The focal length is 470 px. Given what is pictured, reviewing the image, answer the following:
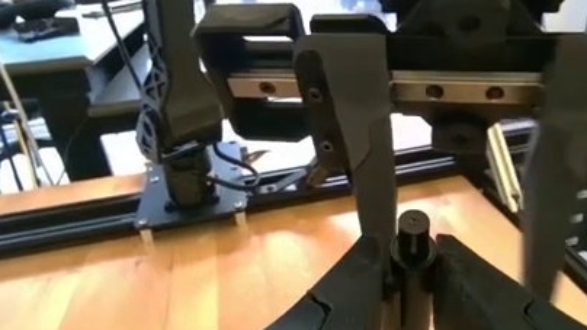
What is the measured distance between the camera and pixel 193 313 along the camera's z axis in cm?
44.9

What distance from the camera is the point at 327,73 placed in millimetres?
146

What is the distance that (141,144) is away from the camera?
575 millimetres

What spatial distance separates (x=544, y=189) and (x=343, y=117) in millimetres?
61

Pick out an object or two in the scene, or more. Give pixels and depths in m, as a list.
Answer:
- black pen [410,300]: 0.103 m

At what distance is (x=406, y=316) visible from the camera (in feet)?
0.349

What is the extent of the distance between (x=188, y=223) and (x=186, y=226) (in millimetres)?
22

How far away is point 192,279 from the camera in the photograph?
493 mm

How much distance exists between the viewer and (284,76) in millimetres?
172

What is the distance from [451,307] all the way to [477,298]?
1.3 cm

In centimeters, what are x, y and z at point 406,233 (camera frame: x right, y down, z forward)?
(2.3, 1.4, 9.3)

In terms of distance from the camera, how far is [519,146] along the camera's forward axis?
636mm

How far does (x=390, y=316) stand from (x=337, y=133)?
0.239 feet

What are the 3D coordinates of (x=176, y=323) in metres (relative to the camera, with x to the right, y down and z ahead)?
(-0.104, 0.143, 0.440)

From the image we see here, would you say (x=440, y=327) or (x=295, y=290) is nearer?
(x=440, y=327)

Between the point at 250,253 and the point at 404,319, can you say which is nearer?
the point at 404,319

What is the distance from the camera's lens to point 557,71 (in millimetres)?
125
